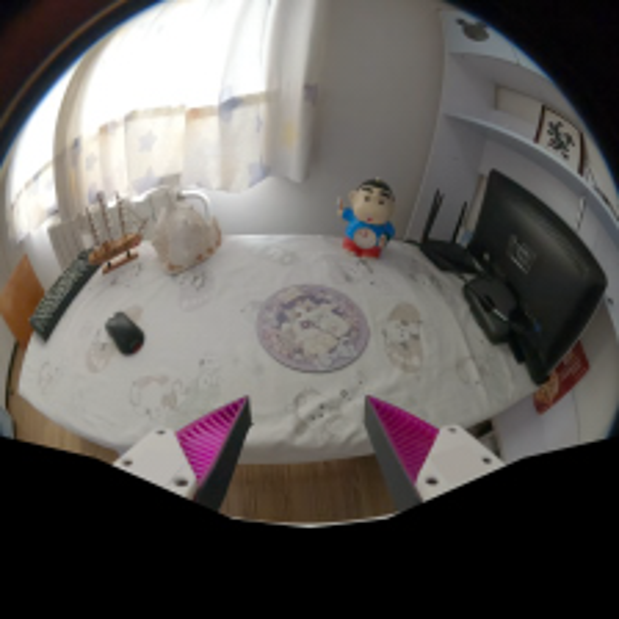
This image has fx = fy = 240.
(1) Depth reading at the spot at pixel (435, 189) in cm? Just the number.
Solution: 79.6
(2) Depth reading at the spot at pixel (288, 451) in cm? Just the number.
Solution: 32.3
(3) Figure out whether the spot at pixel (150, 261) or the spot at pixel (277, 208) is nearer the camera.
Solution: spot at pixel (150, 261)
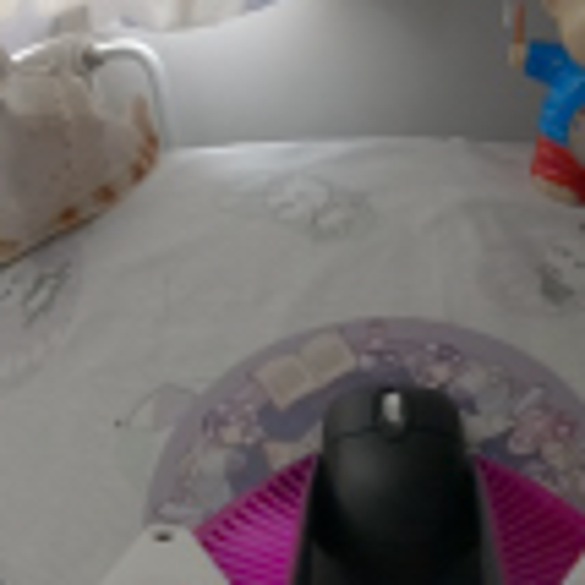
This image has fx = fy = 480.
(4) Depth reading at the spot at pixel (79, 489) in cm? Just the number.
Solution: 21.7
(5) Depth reading at the spot at pixel (35, 412) in cm? Just the number.
Solution: 25.5
(6) Figure out whether the spot at pixel (385, 461) or the spot at pixel (210, 270) is nearer the camera.
Solution: spot at pixel (385, 461)
